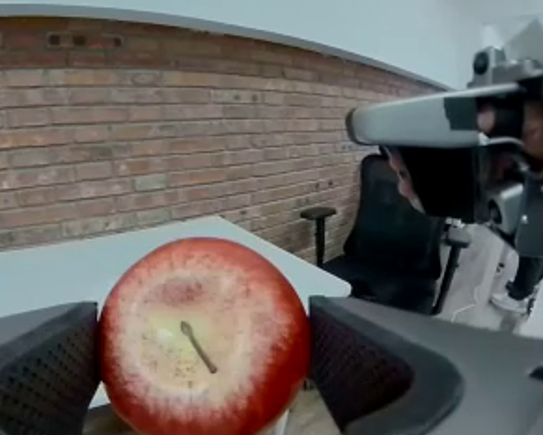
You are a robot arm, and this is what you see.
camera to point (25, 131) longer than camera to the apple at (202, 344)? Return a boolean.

true

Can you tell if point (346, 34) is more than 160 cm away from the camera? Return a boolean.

false

